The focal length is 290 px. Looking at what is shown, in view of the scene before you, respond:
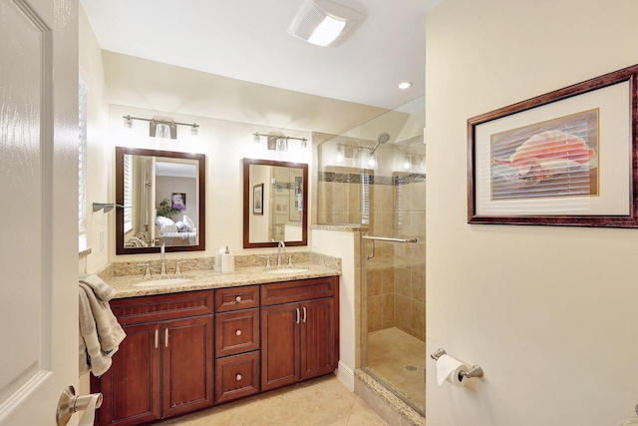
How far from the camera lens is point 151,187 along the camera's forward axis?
242 centimetres

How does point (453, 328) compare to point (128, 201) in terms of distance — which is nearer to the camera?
point (453, 328)

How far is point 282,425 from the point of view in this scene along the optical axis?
193 cm

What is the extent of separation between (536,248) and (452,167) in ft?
1.69

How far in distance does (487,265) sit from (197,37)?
6.77 feet

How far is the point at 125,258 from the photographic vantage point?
7.63ft

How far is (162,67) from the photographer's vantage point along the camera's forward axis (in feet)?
6.86

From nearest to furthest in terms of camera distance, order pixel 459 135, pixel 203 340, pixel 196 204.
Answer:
pixel 459 135 < pixel 203 340 < pixel 196 204

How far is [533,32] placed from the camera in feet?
3.58

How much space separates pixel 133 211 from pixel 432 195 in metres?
2.30

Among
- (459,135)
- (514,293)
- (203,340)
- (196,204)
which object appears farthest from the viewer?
(196,204)

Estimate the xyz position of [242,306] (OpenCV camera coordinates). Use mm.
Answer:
(-568, 698, 2143)

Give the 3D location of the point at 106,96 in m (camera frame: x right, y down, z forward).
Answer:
(-1.60, -0.88, 2.17)

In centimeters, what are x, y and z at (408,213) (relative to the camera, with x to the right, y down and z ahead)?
(77, 1, 248)

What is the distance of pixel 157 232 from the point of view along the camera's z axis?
244 cm

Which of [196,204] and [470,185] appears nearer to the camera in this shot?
[470,185]

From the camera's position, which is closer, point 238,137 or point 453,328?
point 453,328

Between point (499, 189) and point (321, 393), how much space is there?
2001 millimetres

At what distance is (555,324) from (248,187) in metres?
2.38

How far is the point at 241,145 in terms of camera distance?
8.98 feet

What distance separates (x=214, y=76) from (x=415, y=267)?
2.29m

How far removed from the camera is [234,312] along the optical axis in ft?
6.95

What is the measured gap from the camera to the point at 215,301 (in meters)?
2.06
